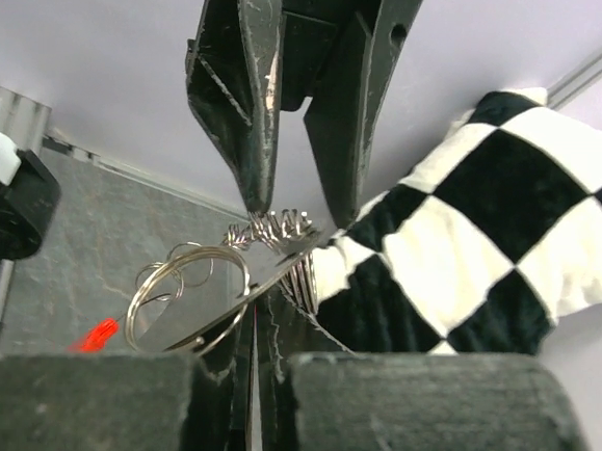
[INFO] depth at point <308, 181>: 88.2 centimetres.
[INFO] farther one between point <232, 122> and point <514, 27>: Point <514, 27>.
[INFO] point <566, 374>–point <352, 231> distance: 39.4 centimetres.
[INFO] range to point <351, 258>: 66.2 centimetres.
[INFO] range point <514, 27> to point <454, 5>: 12.1 centimetres.
